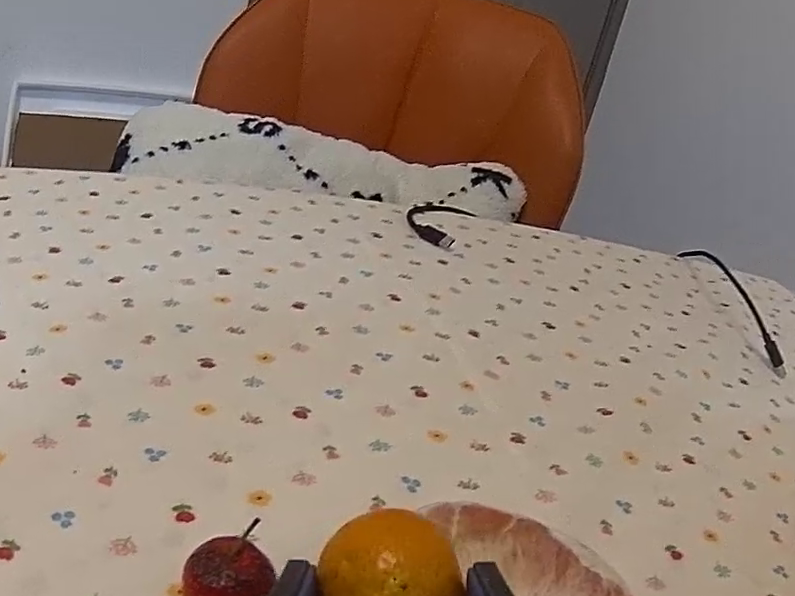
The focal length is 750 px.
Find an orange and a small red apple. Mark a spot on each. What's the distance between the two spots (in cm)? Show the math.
Orange: at (390, 572), depth ~ 15.5 cm
Small red apple: at (223, 567), depth ~ 18.5 cm
Offset across the image ~ 4.4 cm
Depth offset = 18.5 - 15.5 = 3.0 cm
Distance = sqrt(offset across the image**2 + depth offset**2) = sqrt(4.4**2 + 3.0**2) = 5.3 cm
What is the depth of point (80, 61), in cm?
140.8
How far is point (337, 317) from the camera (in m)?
0.353
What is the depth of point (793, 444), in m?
0.366
